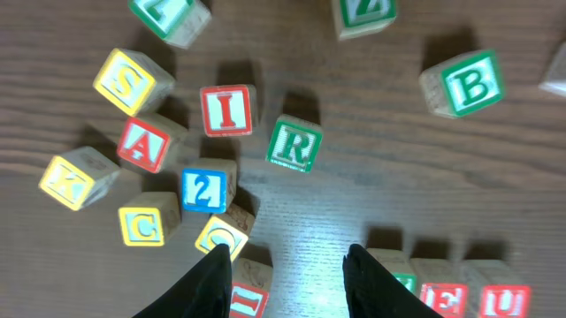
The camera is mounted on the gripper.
Q1. Pick the farther one: the green-framed cube at (175, 18) or the block at (81, 173). Reply in plain English.
A1. Depth comparison of the green-framed cube at (175, 18) and the block at (81, 173): the farther is the block.

Q2. Would a ruler show the red-framed cube at (226, 101) as wider than 1.9 inches?
A2. No

Q3. Say the depth of the red-framed cube at (226, 101). Reply in plain English.
A3. As far as I can tell, the red-framed cube at (226, 101) is 7 inches from the camera.

Q4. Not the pixel distance, the real one: how far is the green-framed cube at (175, 18) from the red-framed cube at (226, 101)? Reply in plain English.
A4. The actual distance between the green-framed cube at (175, 18) and the red-framed cube at (226, 101) is close to 2 inches.

